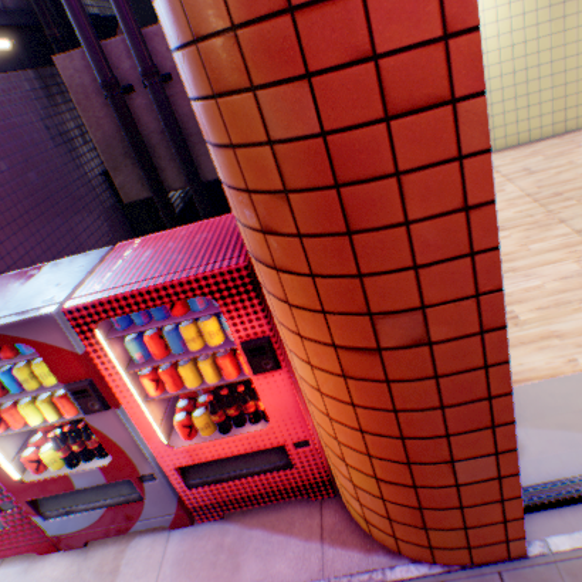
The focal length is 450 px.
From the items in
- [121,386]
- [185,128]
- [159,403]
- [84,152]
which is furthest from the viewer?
[84,152]

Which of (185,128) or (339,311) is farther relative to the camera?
(185,128)

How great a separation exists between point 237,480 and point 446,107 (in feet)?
9.63

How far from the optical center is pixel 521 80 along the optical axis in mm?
8034

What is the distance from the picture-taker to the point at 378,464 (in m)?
2.52

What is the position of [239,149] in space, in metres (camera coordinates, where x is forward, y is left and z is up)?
(1.81, 0.20, 0.57)

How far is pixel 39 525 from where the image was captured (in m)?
3.73

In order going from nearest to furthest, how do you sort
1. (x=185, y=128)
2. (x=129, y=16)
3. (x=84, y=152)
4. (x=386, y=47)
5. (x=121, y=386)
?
(x=386, y=47)
(x=121, y=386)
(x=129, y=16)
(x=185, y=128)
(x=84, y=152)

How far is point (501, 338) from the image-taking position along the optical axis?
1.92 m

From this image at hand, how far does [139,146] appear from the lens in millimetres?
6129

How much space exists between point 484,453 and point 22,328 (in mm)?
2649

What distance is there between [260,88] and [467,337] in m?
1.31

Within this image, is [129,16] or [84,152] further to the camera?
[84,152]

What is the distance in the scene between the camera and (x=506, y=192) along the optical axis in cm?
709

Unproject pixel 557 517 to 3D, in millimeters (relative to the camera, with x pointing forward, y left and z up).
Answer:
(2865, -1726, -1455)

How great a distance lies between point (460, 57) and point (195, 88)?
105 cm

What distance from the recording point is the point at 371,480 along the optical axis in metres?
2.66

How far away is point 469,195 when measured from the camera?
1.60 metres

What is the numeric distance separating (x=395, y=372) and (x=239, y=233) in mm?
1381

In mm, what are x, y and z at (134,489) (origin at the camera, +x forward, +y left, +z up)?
(3517, 1132, -1446)

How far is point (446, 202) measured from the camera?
162 cm

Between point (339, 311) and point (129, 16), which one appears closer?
point (339, 311)

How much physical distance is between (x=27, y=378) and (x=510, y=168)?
26.0 ft
